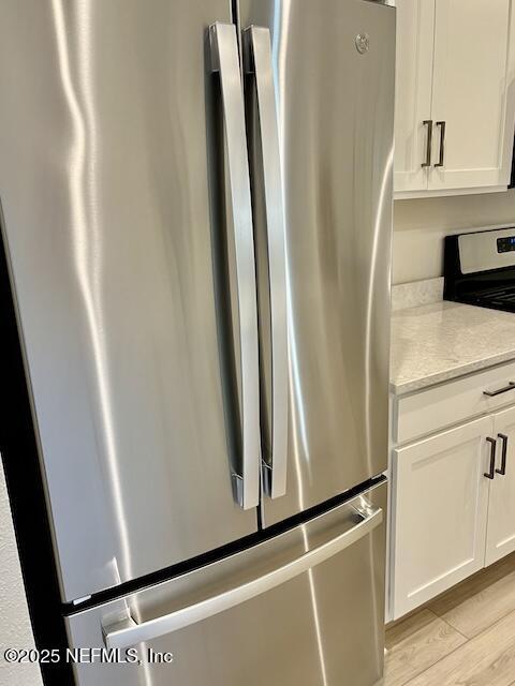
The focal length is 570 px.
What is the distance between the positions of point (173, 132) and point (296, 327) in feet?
1.42

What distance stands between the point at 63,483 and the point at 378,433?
0.75m

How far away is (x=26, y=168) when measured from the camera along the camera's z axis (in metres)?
0.82

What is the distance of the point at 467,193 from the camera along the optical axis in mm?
2105

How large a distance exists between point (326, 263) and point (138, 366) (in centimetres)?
44

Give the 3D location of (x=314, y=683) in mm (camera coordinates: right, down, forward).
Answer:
(139, 827, 1385)

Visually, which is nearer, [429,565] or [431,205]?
[429,565]

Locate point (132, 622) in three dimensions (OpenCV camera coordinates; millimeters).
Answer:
(-228, 510, 1040)

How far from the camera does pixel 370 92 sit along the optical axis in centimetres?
115

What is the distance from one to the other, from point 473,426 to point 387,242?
752 mm

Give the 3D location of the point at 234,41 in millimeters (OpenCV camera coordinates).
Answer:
(-37, -487, 920)

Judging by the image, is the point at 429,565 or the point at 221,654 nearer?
the point at 221,654

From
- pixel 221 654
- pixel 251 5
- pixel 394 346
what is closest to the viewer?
pixel 251 5

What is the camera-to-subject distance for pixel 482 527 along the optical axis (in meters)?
1.87

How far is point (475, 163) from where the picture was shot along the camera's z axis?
2.00 metres

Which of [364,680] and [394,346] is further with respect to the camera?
[394,346]

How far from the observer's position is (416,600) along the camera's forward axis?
176 cm

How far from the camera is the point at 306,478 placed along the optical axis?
124cm

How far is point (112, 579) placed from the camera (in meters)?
1.02

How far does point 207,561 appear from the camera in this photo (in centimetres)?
114

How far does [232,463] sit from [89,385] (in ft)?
1.09

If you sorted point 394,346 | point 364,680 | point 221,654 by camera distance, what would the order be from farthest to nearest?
point 394,346
point 364,680
point 221,654

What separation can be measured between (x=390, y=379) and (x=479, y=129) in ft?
3.43
